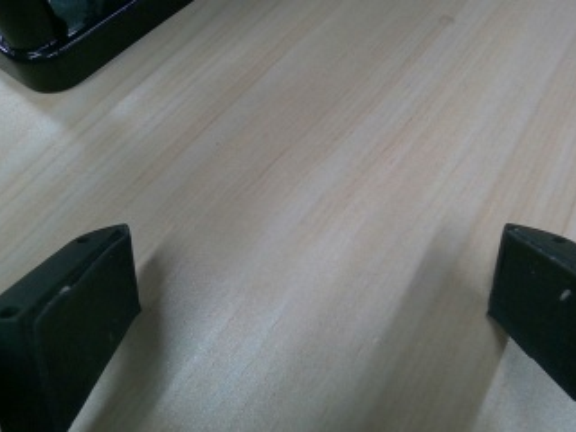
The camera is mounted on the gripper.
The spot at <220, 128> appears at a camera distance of 124 mm.
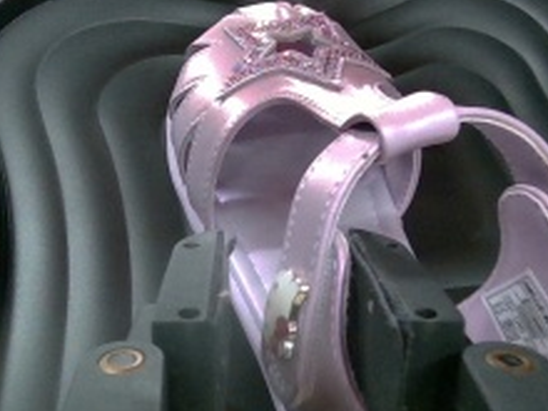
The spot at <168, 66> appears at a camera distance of 222 mm.
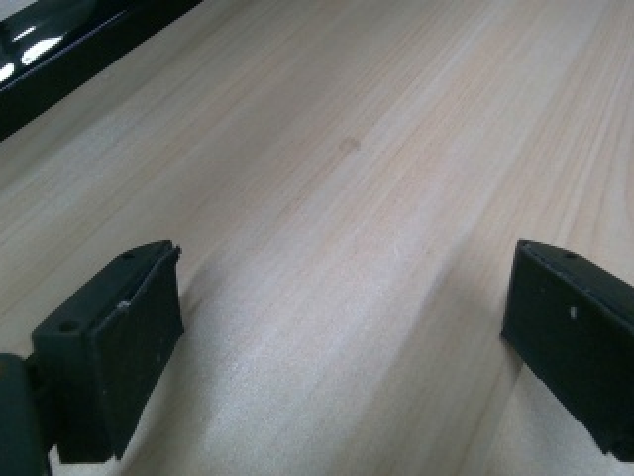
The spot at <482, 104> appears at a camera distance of 141 mm.
